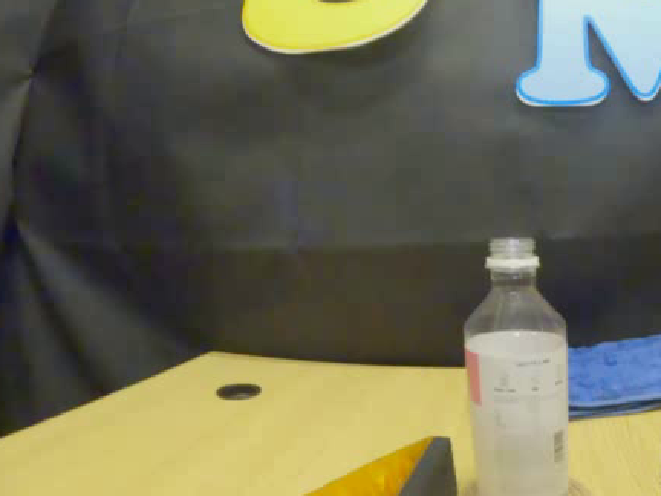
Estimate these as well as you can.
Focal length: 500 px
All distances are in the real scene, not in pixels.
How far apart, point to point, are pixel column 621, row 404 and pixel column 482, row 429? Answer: 24.0 centimetres.
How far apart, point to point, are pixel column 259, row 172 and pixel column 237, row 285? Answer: 18.8 centimetres.
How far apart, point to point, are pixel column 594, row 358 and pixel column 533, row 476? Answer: 32.1 centimetres.
